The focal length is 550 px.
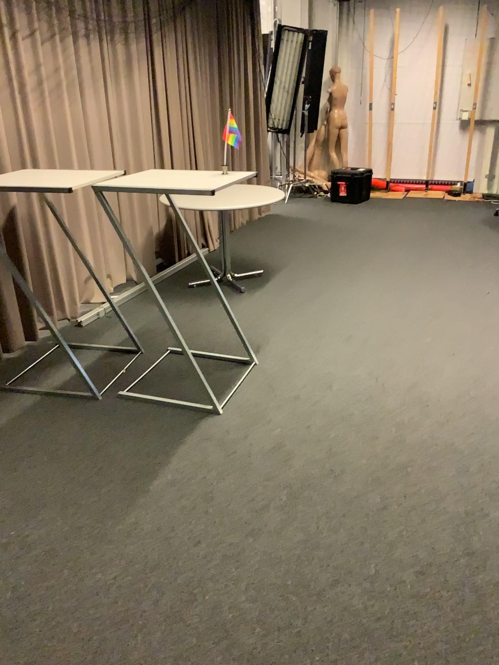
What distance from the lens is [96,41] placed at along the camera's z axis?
3.82 metres

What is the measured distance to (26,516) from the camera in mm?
2094

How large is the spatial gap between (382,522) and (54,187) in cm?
230

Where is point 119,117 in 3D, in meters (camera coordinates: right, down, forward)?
(-0.97, -1.57, 4.17)

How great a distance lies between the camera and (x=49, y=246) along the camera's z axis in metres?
3.62

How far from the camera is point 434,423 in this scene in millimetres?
2625

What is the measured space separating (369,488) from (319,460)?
0.86ft

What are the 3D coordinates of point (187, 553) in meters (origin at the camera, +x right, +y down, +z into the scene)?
(-0.21, 0.79, 1.91)

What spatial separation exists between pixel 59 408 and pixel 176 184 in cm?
129

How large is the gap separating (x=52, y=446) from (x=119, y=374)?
2.33ft

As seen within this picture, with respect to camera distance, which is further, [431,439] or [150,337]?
[150,337]

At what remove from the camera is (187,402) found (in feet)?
9.38

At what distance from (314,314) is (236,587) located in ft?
7.83

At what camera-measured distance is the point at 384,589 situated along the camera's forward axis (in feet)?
5.77

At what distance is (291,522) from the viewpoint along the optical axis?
2.05 metres

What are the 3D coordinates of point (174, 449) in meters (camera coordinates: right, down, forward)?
(-0.33, 0.56, 2.49)

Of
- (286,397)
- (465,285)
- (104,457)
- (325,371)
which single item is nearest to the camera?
(104,457)

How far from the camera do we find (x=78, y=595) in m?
1.76

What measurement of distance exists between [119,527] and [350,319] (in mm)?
2286

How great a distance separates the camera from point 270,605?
5.63ft

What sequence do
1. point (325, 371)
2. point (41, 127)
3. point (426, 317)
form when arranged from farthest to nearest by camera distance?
point (426, 317) > point (41, 127) > point (325, 371)

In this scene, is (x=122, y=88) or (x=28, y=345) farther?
(x=122, y=88)

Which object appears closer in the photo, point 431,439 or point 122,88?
point 431,439
